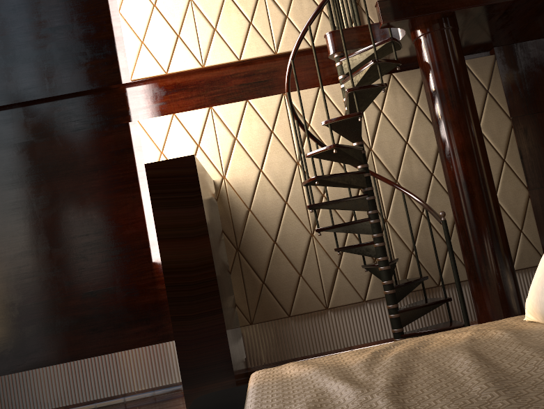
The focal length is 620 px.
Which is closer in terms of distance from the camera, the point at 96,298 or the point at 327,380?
the point at 327,380

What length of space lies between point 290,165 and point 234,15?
133cm

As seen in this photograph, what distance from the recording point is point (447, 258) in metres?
4.90

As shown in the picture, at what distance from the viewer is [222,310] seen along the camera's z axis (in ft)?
12.0

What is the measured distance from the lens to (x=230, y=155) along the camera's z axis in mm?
4977

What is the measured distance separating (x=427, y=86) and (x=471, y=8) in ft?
1.89

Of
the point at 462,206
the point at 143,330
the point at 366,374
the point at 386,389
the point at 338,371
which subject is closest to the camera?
the point at 386,389

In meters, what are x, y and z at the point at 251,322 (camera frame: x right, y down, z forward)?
(-0.16, 0.92, 4.87)

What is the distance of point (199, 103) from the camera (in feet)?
16.8

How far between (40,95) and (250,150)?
177 cm

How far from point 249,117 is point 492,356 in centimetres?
331

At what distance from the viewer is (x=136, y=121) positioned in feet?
16.5

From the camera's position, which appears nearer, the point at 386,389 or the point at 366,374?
the point at 386,389

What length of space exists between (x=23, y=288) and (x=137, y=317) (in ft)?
3.02

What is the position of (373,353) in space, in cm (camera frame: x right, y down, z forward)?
(41, 60, 250)

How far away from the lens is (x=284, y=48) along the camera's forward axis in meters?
5.05

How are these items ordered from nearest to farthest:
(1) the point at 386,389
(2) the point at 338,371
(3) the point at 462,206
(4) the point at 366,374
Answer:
(1) the point at 386,389 → (4) the point at 366,374 → (2) the point at 338,371 → (3) the point at 462,206

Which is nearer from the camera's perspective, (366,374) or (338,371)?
(366,374)

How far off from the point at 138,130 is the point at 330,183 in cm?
172

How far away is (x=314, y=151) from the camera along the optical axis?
13.6 ft

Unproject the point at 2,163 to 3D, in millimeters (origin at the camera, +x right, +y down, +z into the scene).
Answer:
(-2154, -328, 4995)

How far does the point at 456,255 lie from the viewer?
4.91 meters

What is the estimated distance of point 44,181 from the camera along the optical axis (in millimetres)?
4983
